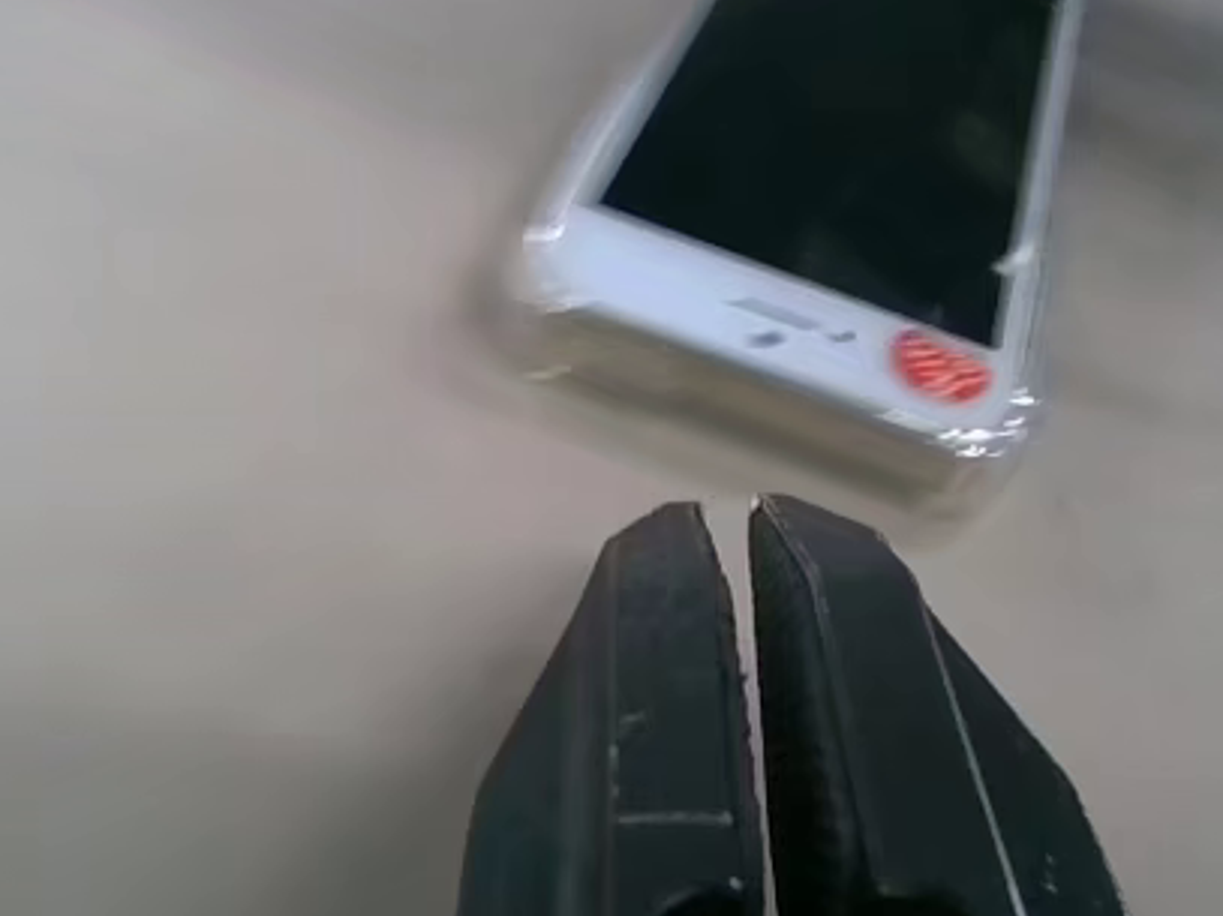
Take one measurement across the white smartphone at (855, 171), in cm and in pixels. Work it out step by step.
True span ≈ 5.6 cm
Edges: (620, 96), (1043, 231)
Span in the image = √((1043 − 620)² + (231 − 96)²) = 444 px
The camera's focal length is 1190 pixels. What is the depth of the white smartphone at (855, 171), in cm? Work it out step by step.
Depth = focal length × true span ÷ span in the image = 1190 × 5.6 ÷ 444 = 15.0 cm
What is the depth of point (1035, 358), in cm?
15.4
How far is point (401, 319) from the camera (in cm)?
13.3
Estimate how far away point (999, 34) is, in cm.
17.7
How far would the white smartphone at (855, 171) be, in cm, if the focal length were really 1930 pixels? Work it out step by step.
Depth = focal length × true span ÷ span in the image = 1930 × 5.6 ÷ 444 = 24.3 cm
